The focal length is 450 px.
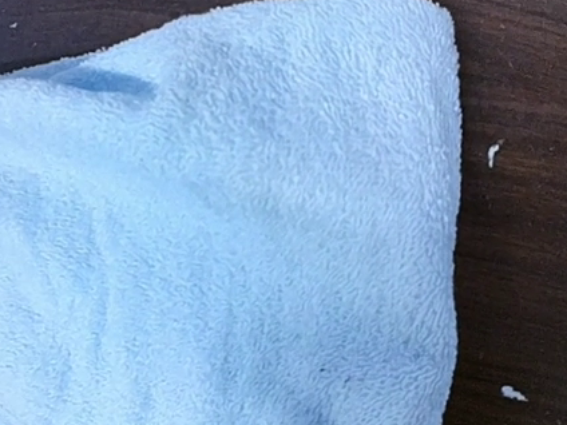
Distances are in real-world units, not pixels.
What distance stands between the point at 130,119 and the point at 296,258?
60 mm

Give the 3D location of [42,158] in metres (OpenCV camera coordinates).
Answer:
(-0.085, -0.020, 0.144)

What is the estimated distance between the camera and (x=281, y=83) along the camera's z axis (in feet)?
0.373

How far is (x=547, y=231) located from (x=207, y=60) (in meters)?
0.105

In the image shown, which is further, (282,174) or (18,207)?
(18,207)

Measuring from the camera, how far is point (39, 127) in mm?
138

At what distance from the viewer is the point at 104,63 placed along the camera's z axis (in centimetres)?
13.3

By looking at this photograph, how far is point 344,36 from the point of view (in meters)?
0.110

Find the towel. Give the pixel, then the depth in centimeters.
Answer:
(169,257), 13.3 centimeters

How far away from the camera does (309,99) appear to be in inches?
4.42

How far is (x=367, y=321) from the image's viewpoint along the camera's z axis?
11.0cm

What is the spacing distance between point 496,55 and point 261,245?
90mm

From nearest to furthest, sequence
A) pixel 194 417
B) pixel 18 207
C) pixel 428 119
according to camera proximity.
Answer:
pixel 428 119 → pixel 194 417 → pixel 18 207

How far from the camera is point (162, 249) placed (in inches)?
5.25

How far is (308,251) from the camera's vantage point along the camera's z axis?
0.116 m

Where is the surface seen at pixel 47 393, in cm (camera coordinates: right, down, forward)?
(-9.0, 6.9, 14.8)

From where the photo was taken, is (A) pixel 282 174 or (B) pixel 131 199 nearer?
(A) pixel 282 174
